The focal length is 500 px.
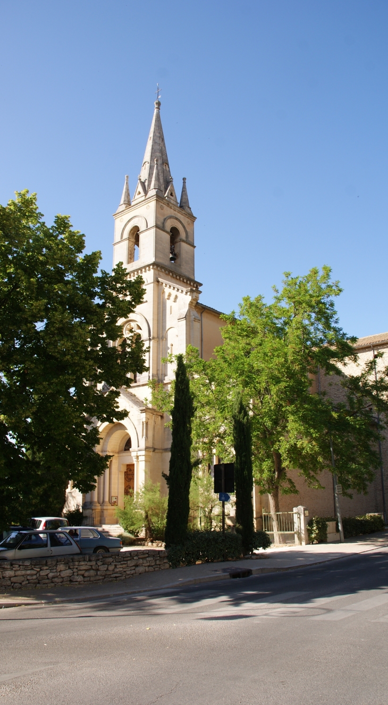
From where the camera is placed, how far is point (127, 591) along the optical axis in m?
11.4

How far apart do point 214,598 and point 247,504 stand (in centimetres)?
791

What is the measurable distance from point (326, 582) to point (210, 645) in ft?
18.8

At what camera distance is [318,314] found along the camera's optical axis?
73.4ft

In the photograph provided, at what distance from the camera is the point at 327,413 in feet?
66.2

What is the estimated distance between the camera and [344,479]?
71.4 feet

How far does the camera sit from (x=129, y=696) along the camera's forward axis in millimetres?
4430

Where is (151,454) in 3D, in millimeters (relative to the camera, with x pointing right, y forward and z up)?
(-2267, 26344, -5421)

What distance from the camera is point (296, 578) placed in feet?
39.4

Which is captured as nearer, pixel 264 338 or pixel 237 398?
pixel 237 398

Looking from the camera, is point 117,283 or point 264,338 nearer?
point 117,283

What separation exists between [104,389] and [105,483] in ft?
17.6

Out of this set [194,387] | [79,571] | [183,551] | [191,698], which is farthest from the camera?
[194,387]

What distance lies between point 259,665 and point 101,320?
32.2ft

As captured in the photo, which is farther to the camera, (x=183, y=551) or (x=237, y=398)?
(x=237, y=398)

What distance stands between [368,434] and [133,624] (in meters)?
16.5

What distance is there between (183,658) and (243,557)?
1152cm

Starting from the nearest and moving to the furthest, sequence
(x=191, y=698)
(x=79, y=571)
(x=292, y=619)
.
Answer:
(x=191, y=698) → (x=292, y=619) → (x=79, y=571)

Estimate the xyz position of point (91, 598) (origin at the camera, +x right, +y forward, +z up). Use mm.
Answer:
(-2235, 10859, -5369)

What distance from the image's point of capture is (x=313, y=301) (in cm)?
2216

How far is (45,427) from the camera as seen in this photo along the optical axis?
41.8 feet

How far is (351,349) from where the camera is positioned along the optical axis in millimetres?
22609

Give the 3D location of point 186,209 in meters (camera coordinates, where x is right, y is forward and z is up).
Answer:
(-0.50, 34.84, 10.00)
